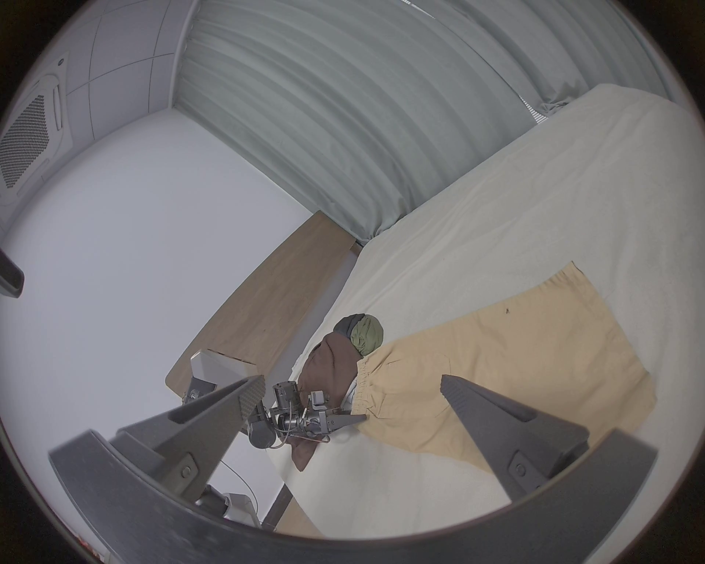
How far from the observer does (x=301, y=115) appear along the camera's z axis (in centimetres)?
96.8

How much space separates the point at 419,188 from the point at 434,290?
886mm

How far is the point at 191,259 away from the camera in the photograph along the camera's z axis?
2.892 feet

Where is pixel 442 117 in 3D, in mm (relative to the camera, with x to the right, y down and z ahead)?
(474, -862, 740)

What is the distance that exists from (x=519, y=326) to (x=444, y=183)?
3.503ft

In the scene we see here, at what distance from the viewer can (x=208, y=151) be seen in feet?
3.76

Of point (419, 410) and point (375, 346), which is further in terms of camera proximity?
point (375, 346)

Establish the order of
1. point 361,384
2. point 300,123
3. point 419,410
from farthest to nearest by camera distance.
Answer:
point 300,123, point 361,384, point 419,410

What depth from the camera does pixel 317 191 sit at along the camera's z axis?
1368mm

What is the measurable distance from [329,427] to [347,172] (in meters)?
1.34

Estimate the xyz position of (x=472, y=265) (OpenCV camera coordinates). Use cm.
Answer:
(30.1, -4.4, 42.7)

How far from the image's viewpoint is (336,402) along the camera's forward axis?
45.3 cm

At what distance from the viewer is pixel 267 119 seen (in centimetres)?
102.6

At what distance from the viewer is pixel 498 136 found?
0.68 m

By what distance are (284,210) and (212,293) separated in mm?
820

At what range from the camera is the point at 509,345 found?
0.23 meters

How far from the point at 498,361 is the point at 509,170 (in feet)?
2.37

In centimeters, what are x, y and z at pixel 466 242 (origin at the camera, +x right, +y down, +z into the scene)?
(34.0, -11.9, 50.3)

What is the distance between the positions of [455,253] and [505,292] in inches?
9.35

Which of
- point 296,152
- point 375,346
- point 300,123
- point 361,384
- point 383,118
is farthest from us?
point 296,152

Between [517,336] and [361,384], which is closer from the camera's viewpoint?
[517,336]

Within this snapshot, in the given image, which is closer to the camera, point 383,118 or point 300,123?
point 383,118

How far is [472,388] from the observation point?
0.212ft
